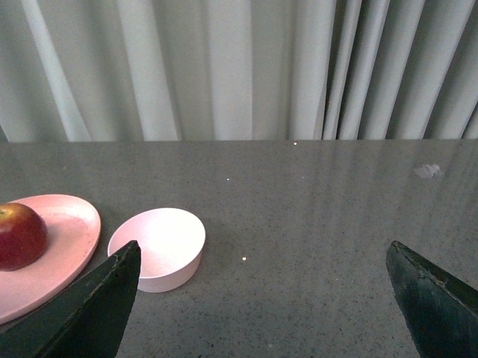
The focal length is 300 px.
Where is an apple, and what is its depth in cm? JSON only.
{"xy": [24, 231], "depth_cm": 37.1}
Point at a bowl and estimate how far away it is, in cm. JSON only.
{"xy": [169, 234], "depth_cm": 42.9}
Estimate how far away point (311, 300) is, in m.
0.347
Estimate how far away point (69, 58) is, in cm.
59.7
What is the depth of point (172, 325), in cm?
32.3
